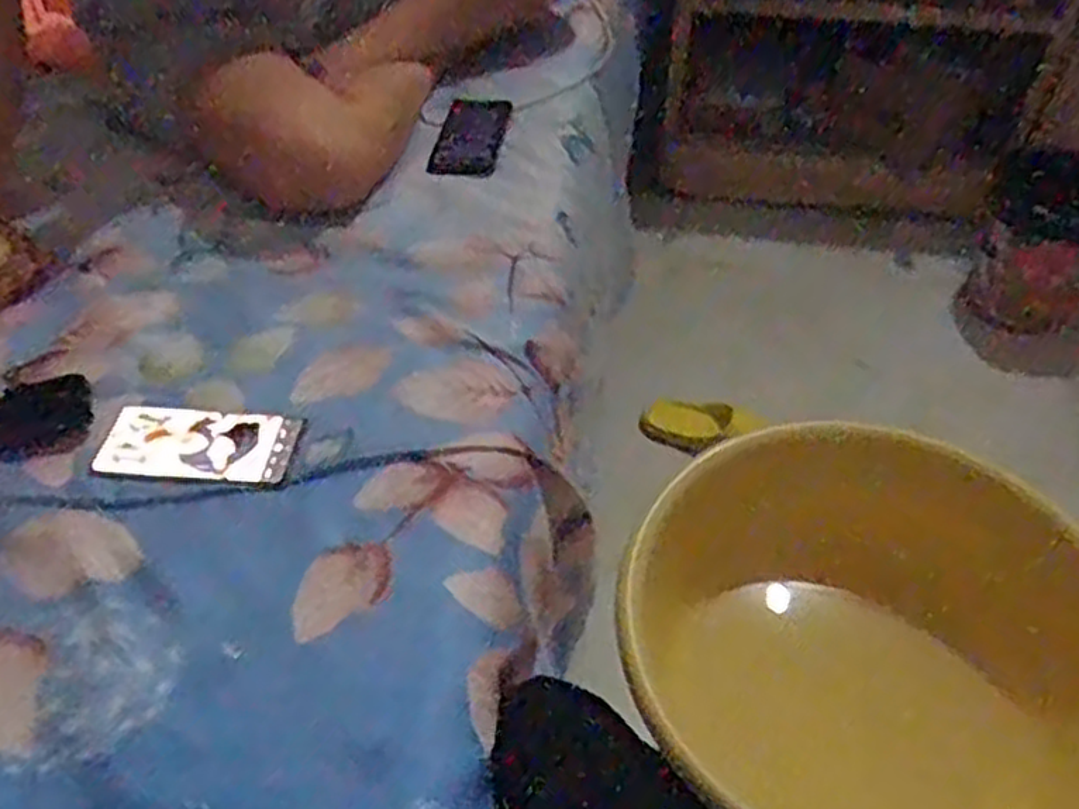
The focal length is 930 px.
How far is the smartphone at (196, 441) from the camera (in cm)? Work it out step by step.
Opposite edges: (104, 440), (295, 452)
True span across the line of sight ~ 15.9 cm
Apparent span = sqrt((295 - 104)**2 + (452 - 440)**2) = 191 px
Distance from the camera = focal length * true span / apparent span = 930 * 15.9 / 191 = 77.4 cm
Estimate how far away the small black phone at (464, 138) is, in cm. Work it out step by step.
Opposite edges: (427, 171), (511, 104)
True span across the line of sight ~ 13.1 cm
Apparent span = sqrt((511 - 427)**2 + (171 - 104)**2) = 107 px
Distance from the camera = focal length * true span / apparent span = 930 * 13.1 / 107 = 113.9 cm
